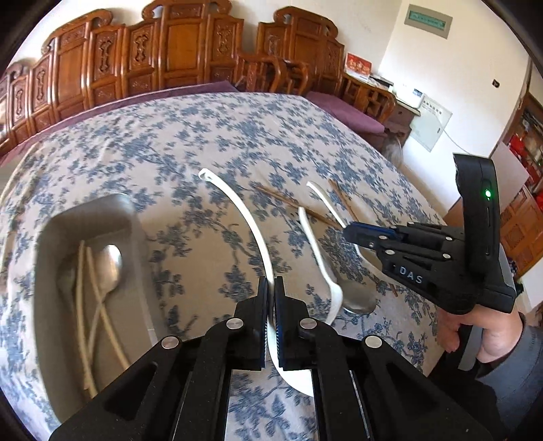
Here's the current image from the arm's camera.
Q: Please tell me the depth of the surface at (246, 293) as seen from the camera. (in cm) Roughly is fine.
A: 19 cm
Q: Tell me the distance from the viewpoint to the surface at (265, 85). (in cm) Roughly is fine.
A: 74 cm
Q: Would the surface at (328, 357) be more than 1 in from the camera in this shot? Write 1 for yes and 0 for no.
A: 1
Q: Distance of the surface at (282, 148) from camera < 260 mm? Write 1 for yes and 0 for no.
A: 0
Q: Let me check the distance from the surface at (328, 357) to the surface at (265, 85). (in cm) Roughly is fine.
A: 96 cm
